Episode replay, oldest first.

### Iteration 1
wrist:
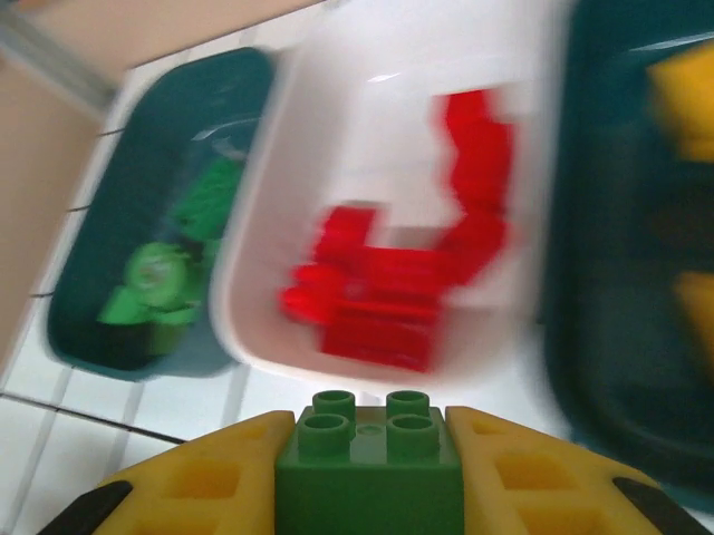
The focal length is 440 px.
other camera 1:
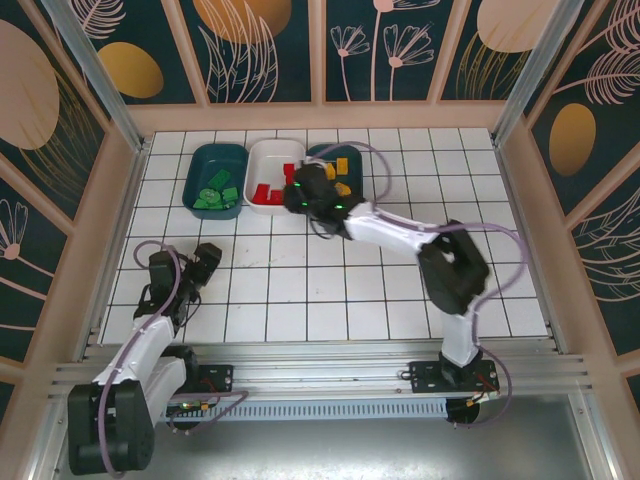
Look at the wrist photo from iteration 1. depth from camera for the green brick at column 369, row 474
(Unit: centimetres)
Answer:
7.0cm.
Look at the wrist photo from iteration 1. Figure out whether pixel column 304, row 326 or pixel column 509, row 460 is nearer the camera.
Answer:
Pixel column 509, row 460.

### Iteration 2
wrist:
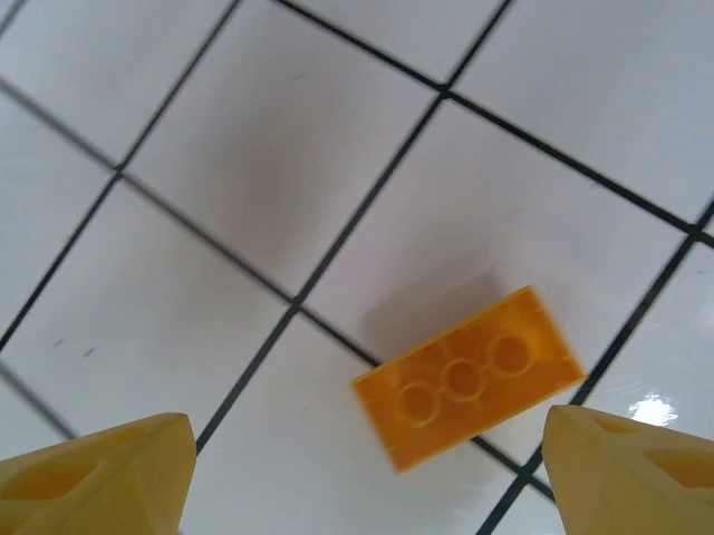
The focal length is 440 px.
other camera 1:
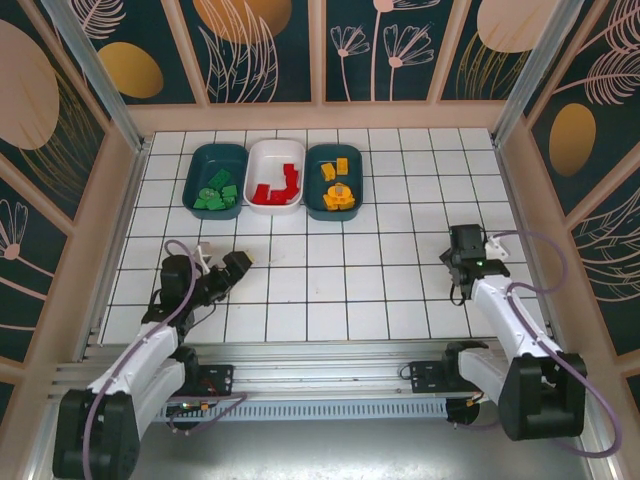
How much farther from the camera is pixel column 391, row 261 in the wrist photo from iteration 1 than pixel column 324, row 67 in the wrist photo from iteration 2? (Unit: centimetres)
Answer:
6.7cm.
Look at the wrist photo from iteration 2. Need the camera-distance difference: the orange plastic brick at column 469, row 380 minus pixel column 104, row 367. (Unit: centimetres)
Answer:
-4.6cm.
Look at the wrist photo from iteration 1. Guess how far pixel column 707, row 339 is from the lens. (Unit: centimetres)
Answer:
18.1cm.
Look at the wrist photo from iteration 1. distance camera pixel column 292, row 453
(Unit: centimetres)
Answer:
7.8cm.
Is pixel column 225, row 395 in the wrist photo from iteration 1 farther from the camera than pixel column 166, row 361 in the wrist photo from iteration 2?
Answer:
Yes.
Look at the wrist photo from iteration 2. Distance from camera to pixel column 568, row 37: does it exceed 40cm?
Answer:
No.
